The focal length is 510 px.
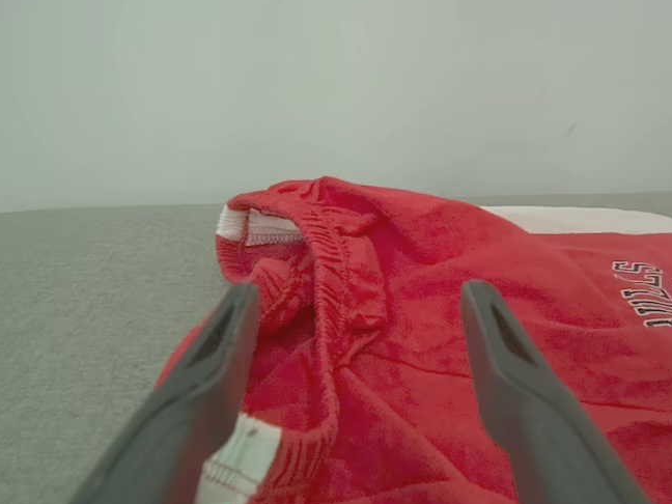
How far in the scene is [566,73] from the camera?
46.2 cm

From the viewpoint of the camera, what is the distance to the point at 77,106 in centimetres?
46.6

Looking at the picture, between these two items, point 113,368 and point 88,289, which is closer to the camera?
point 113,368

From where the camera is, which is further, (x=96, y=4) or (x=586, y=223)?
(x=96, y=4)

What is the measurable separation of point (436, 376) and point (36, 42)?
1.456ft

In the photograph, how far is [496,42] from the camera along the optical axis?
447 millimetres

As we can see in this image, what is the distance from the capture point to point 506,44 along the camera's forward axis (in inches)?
17.66

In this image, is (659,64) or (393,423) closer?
(393,423)

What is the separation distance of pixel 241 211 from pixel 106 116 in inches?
11.14

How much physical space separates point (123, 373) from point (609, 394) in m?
0.19

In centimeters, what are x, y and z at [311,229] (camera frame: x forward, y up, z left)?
(22.5, 1.0, 1.0)

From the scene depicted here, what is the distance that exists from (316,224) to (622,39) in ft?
1.27

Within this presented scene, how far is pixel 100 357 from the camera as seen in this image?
222 mm

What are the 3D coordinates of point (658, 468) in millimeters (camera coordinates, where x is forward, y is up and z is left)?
(155, -71, -106)

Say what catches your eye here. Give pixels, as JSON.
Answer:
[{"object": "crumpled waistband", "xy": [316, 296]}]

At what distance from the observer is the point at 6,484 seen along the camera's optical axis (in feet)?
0.56

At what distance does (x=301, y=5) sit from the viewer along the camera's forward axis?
43.1cm

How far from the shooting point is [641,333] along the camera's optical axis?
0.19 metres
